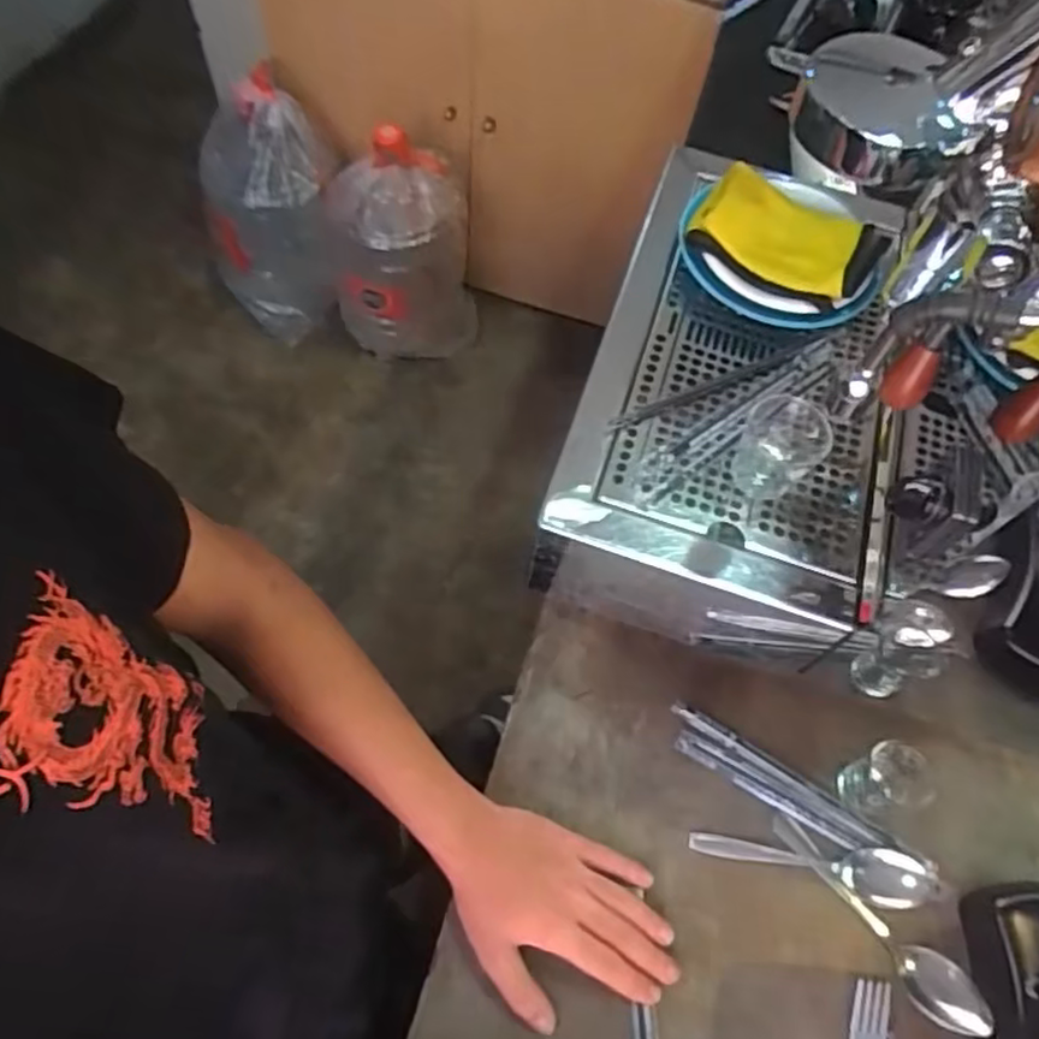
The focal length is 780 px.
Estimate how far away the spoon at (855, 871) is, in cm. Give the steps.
Opposite edges: (695, 832), (935, 899)
True size across the line of sight ≈ 17.6 cm
Apparent size = √((935 − 695)² + (899 − 832)²) = 249 px
Distance from the camera = focal length × true size / apparent size = 780 × 17.6 / 249 = 55.1 cm
